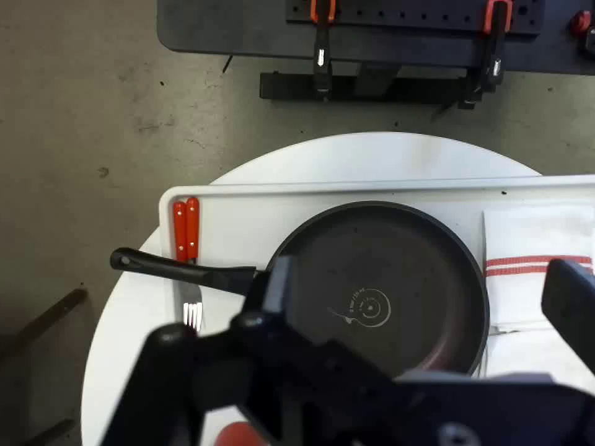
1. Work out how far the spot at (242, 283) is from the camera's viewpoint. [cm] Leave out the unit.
66.7
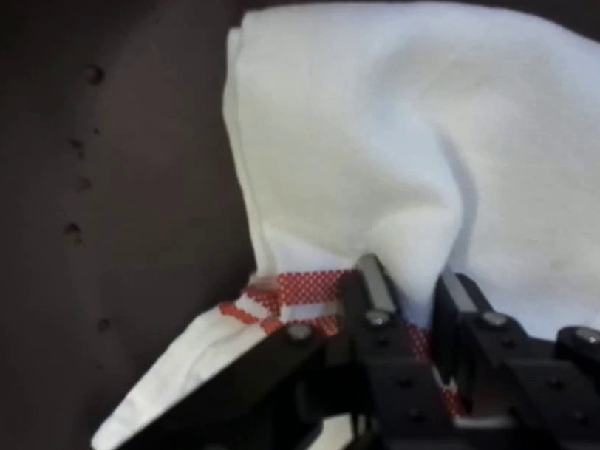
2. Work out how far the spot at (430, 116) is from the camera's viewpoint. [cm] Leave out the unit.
14.9
